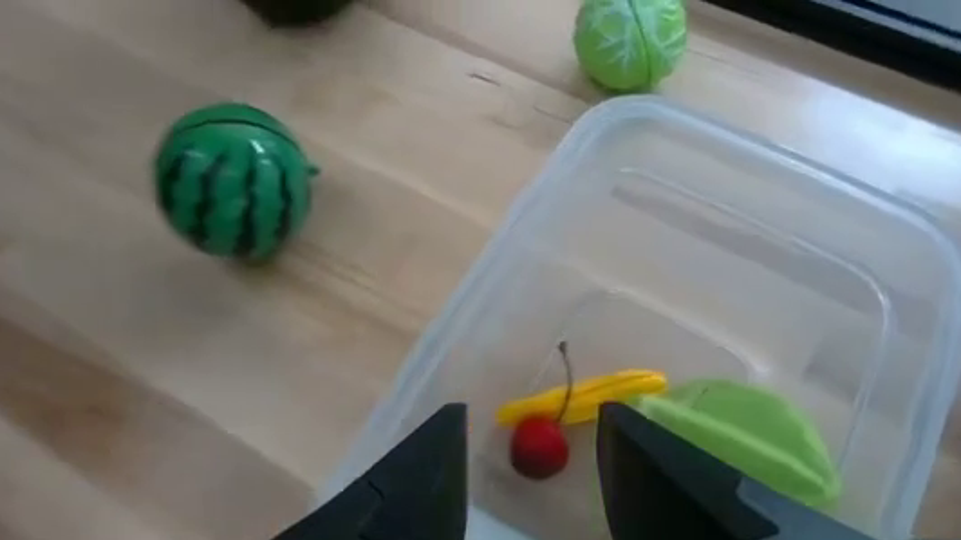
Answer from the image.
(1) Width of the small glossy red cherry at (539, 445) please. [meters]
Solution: 0.022 m wide.
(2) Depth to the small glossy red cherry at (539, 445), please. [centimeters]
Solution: It's roughly 21.9 cm from the lens.
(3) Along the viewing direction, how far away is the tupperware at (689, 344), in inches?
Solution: 9.6 in, roughly.
